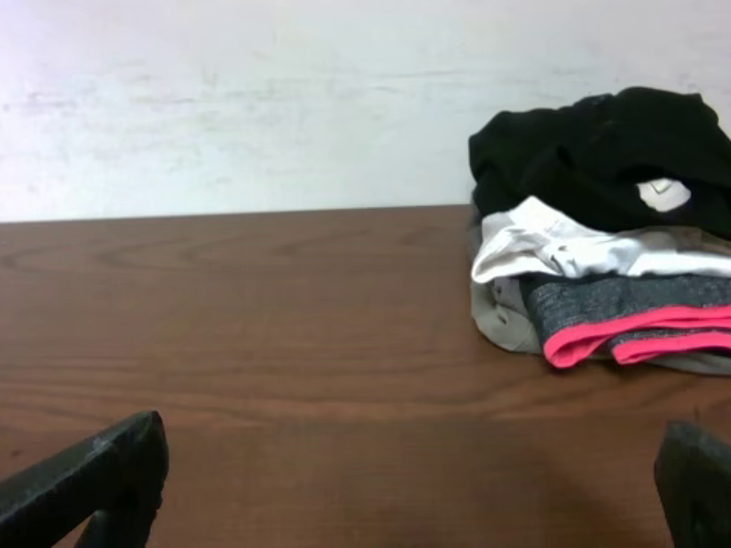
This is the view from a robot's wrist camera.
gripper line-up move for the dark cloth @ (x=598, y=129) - 5.8 inches right / 0.4 inches up
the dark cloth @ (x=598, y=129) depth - 15.7 inches
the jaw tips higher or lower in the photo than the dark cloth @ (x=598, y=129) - lower
